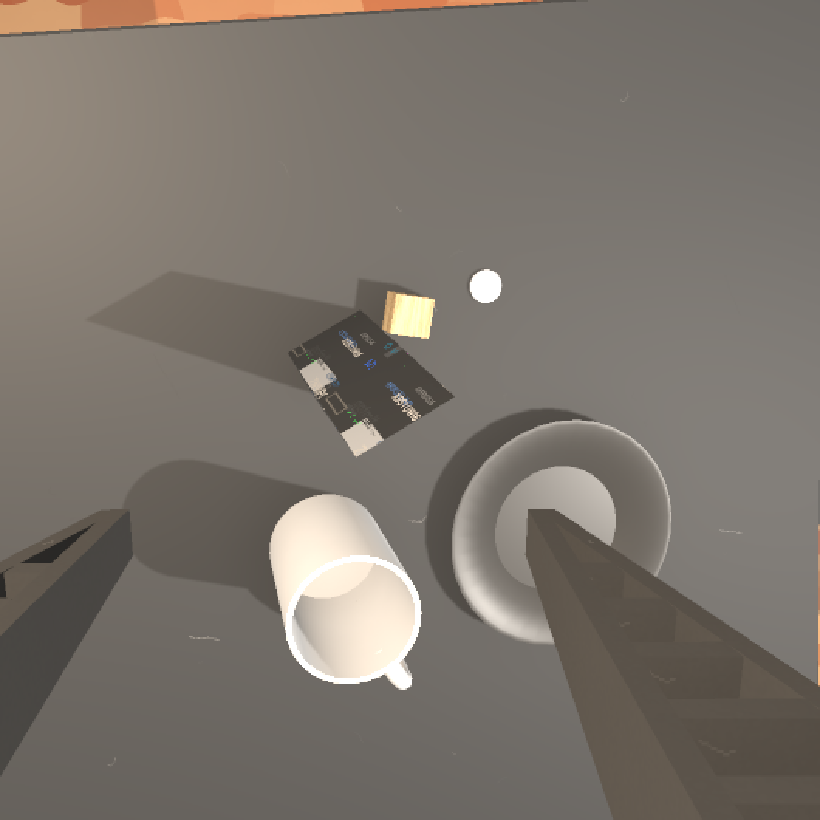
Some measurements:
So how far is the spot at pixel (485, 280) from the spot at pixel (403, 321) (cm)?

6.4 cm

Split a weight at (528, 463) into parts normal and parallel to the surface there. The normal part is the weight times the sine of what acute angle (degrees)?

66°

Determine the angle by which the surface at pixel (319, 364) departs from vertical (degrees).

11°

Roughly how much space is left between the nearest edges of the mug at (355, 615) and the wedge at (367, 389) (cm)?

6.4 cm

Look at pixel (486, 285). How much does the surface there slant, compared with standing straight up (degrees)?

90°

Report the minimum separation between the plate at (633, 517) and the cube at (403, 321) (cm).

8.5 cm

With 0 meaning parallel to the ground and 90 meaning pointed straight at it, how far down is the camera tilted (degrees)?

72°

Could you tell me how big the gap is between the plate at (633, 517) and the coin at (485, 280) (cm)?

8.3 cm

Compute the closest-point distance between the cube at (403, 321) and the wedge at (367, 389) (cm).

0.6 cm

